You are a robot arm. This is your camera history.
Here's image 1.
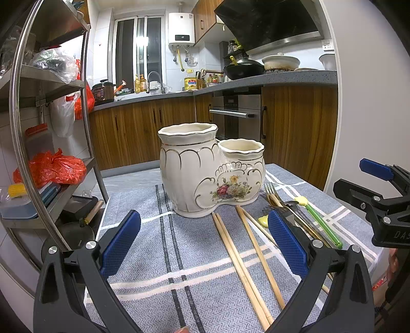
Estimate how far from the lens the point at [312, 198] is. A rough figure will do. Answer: Around 10 inches.
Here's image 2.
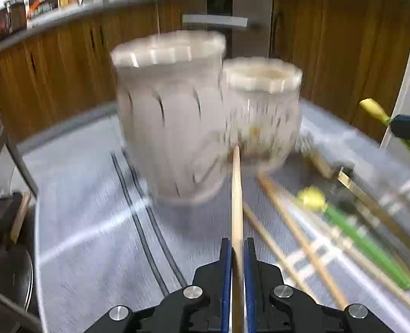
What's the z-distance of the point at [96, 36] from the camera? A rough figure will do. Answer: Around 47 inches.
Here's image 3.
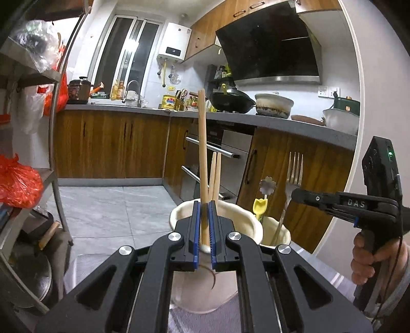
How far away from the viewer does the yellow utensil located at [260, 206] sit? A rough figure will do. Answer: Around 9 inches.
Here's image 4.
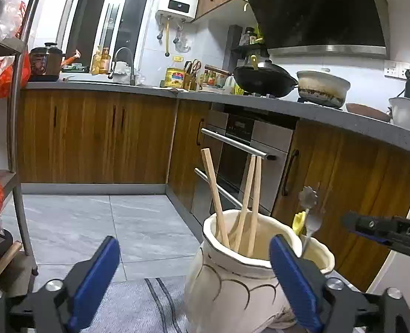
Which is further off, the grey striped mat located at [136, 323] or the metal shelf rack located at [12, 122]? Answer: The metal shelf rack.
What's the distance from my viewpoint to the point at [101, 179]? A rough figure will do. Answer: Around 58 inches.
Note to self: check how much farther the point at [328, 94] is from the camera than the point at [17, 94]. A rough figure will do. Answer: Around 11 inches.
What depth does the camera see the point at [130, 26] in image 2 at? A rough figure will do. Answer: Around 50 inches.
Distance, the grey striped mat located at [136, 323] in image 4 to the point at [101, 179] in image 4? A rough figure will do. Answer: Around 57 inches.
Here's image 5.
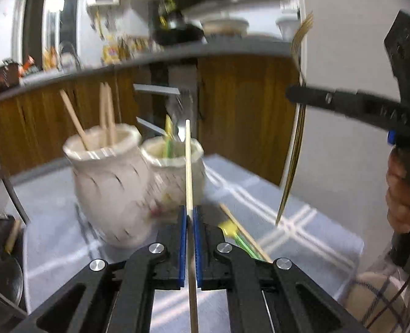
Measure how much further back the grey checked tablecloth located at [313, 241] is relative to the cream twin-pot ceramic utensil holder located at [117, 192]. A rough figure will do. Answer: Around 2 inches.
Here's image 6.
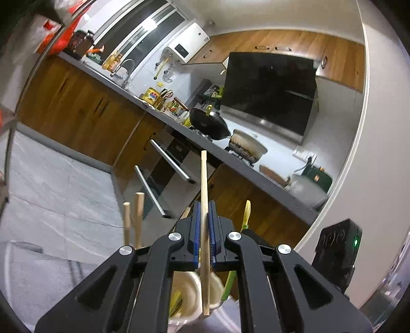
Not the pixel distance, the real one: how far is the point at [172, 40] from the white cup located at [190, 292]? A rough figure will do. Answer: Around 88 inches.
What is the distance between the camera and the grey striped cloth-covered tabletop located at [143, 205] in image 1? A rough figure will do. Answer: Around 10 inches.
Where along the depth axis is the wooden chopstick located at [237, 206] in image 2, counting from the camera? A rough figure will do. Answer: Around 6 inches.
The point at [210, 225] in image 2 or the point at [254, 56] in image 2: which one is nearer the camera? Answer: The point at [210, 225] in image 2.
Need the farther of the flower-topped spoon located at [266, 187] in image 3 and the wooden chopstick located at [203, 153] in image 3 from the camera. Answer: The flower-topped spoon.
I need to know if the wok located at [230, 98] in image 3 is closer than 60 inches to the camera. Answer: Yes.
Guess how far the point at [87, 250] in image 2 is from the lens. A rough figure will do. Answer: Around 7 inches.
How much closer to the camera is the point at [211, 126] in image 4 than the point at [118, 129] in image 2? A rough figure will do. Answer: 11 inches.
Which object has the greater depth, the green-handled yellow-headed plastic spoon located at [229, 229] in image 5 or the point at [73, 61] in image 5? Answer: The point at [73, 61] in image 5.
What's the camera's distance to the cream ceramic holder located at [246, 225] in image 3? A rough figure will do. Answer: Around 6 inches.
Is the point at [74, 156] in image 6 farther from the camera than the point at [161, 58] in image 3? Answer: No.
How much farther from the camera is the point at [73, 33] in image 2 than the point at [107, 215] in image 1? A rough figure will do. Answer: 34 inches.
